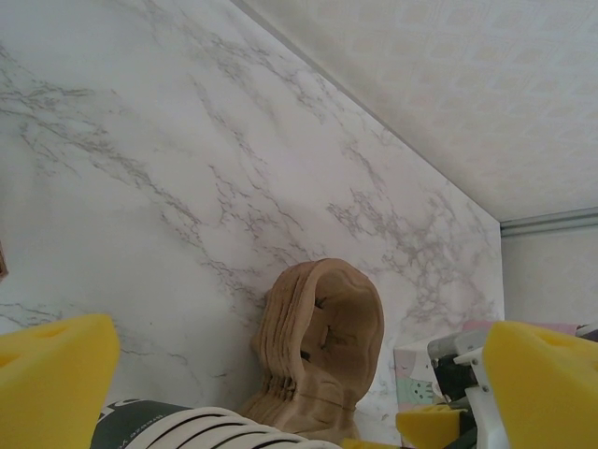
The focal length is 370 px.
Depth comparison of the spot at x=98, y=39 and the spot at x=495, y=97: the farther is the spot at x=495, y=97.
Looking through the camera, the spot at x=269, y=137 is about 0.38 metres away.
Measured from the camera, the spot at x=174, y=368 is 0.28 metres away.
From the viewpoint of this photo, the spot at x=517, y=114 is 0.52 metres away.
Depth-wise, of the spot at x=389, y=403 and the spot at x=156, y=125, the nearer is the spot at x=156, y=125.
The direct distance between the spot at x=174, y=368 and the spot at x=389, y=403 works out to 0.29 metres.
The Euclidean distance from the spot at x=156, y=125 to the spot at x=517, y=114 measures 0.49 metres.
